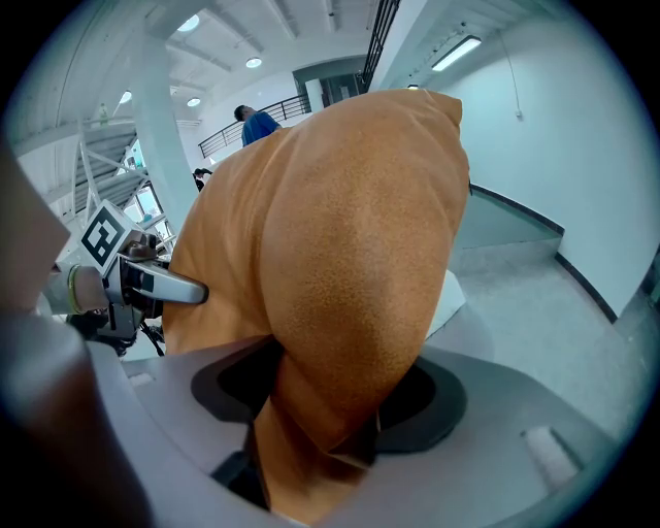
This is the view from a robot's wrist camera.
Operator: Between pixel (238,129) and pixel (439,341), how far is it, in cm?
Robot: 859 cm.
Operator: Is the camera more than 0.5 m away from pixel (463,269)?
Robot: Yes.
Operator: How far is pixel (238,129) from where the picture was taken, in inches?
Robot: 196 in.
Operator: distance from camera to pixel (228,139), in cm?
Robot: 529 cm.
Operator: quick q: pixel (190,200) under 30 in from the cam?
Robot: No.
